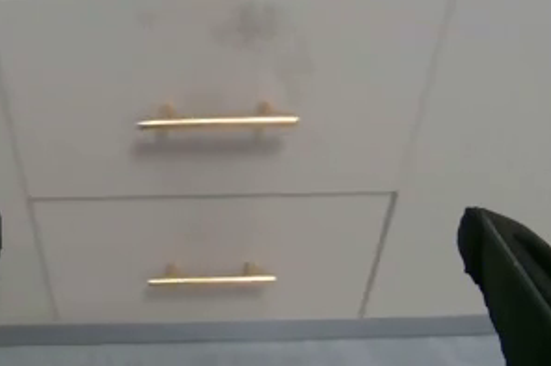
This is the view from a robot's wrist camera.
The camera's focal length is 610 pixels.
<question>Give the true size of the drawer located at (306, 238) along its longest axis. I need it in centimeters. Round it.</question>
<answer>38 cm</answer>
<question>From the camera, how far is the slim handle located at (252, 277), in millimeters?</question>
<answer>711 mm</answer>
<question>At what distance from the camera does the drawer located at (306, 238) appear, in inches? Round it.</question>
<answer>27 in</answer>
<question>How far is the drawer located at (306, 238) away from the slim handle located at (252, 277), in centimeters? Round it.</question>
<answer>8 cm</answer>
